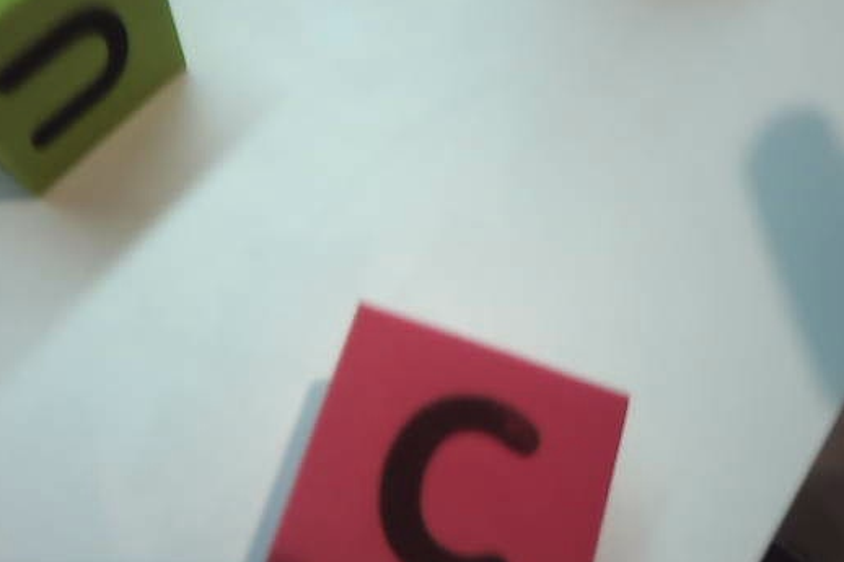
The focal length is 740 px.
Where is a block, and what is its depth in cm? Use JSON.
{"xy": [440, 526], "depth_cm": 11.9}
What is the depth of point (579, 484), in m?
0.124
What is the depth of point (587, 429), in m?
0.127
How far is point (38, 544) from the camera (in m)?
0.157
